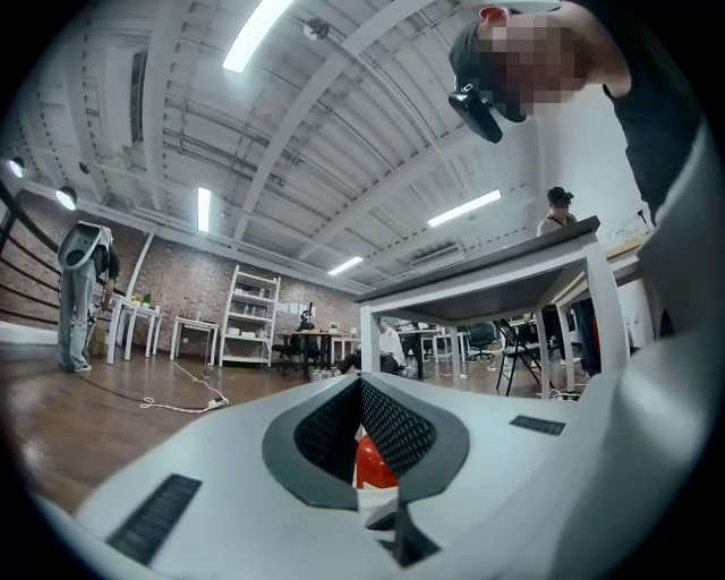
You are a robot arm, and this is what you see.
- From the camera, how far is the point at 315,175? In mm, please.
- The depth is 2395 mm.
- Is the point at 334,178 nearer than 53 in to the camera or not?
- no
